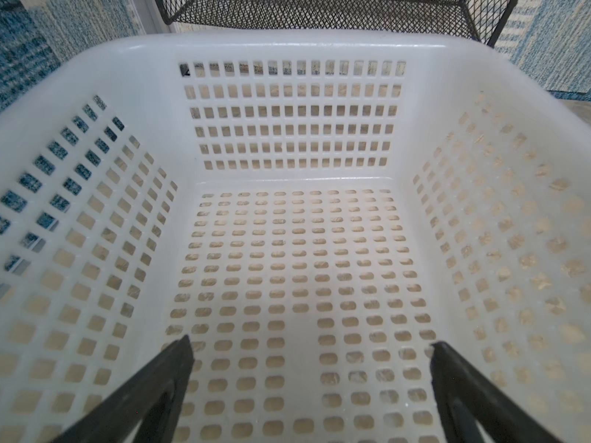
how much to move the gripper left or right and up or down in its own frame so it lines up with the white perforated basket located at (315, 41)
Right: 0.6 cm, up: 11.2 cm

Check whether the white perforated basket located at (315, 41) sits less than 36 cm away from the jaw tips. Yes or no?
Yes

